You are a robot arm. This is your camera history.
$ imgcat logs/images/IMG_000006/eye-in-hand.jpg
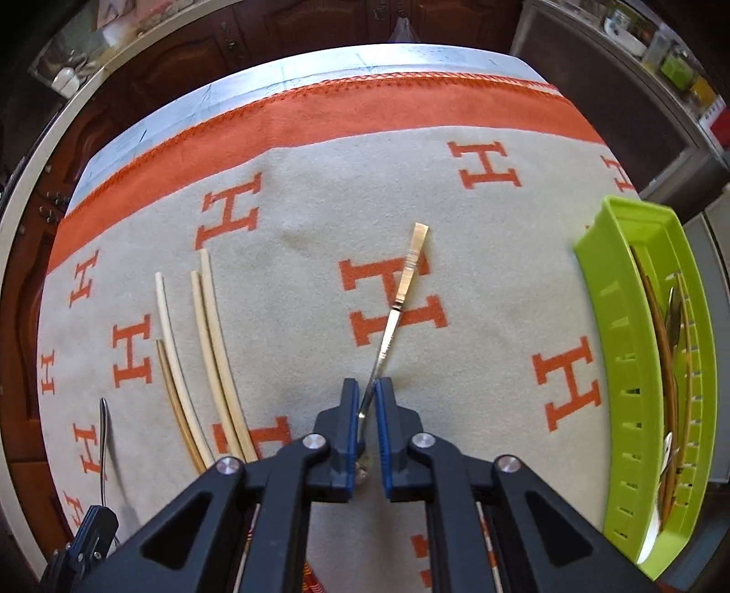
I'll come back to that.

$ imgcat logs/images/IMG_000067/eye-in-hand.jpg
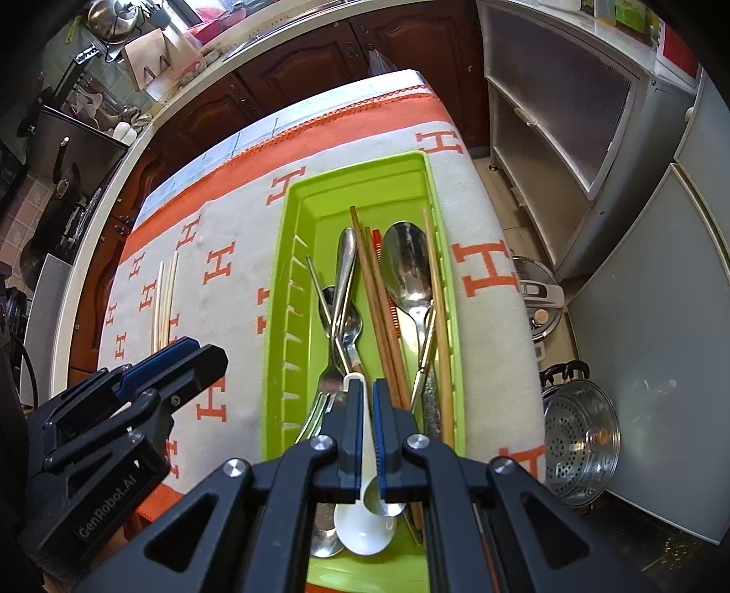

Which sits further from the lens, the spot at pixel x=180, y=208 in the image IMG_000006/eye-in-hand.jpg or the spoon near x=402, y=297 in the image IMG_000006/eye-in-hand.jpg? That's the spot at pixel x=180, y=208 in the image IMG_000006/eye-in-hand.jpg.
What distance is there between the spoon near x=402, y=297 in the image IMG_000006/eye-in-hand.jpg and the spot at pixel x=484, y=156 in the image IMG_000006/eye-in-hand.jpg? Just about 4.9 inches.
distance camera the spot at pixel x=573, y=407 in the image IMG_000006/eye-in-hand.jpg Its depth is about 4.7 inches.
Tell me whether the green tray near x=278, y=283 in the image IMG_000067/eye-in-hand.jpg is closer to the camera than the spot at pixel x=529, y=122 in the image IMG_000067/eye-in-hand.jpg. yes
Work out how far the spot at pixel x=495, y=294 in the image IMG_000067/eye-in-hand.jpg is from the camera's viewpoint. It's roughly 7.1 inches from the lens.
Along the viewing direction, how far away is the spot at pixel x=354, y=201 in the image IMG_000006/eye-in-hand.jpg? About 6.0 inches from the camera.
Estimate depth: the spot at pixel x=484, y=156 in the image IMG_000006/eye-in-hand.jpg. It's 6.3 inches away.
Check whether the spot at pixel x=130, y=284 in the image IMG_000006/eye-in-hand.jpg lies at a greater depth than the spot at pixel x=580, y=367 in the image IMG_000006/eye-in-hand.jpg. yes
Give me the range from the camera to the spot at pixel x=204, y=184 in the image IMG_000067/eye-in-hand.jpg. The camera is 14.4 inches from the spot at pixel x=204, y=184 in the image IMG_000067/eye-in-hand.jpg.
